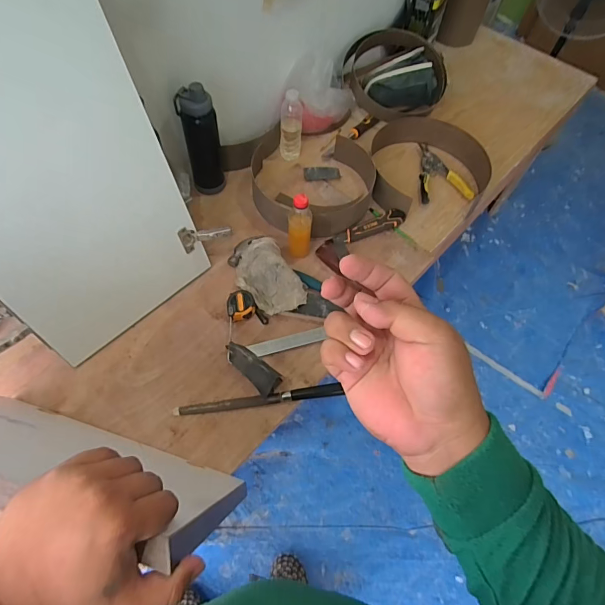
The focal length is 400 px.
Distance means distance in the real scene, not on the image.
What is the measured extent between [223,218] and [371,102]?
596mm

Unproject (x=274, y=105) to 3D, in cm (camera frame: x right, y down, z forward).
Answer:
(-7.7, -53.1, 107.3)

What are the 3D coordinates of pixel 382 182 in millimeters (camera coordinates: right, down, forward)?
(199, -301, 995)

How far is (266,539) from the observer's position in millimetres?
1186

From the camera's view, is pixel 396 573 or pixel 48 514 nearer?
pixel 48 514

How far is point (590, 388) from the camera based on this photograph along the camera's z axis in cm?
146.2

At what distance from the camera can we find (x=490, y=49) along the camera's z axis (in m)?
1.464

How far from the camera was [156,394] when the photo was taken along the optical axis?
2.494 feet

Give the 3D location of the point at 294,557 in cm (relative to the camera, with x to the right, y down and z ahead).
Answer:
(-2.3, 73.5, 114.8)

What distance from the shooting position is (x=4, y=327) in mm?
806

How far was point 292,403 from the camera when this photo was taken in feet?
2.507

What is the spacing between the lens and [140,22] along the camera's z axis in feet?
2.486

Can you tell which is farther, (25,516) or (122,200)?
(122,200)

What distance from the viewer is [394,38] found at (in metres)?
1.261

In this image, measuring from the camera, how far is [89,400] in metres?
0.748

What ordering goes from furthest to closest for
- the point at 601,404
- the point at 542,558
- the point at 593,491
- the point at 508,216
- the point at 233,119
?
the point at 508,216, the point at 601,404, the point at 593,491, the point at 233,119, the point at 542,558

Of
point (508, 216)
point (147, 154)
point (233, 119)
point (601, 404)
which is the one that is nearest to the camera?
point (147, 154)

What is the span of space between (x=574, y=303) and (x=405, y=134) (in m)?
1.075

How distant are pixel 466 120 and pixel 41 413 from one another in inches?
53.43

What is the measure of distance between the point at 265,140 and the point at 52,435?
0.828 meters

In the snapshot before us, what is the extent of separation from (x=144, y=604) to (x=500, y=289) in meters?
1.715

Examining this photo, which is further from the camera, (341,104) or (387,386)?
(341,104)

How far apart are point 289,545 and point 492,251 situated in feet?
4.692
